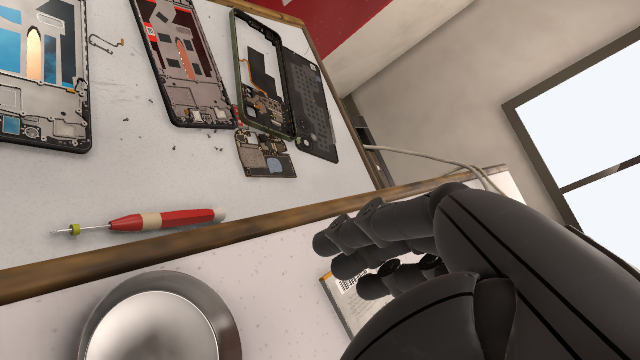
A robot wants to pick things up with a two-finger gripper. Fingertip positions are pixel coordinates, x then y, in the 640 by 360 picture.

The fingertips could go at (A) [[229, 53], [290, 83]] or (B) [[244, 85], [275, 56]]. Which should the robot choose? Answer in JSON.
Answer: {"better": "A", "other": "misses"}

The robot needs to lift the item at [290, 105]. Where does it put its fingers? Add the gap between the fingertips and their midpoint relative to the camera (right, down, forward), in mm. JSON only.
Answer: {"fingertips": [[229, 64], [291, 95]], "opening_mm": 89, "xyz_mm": [-65, -113, 493]}

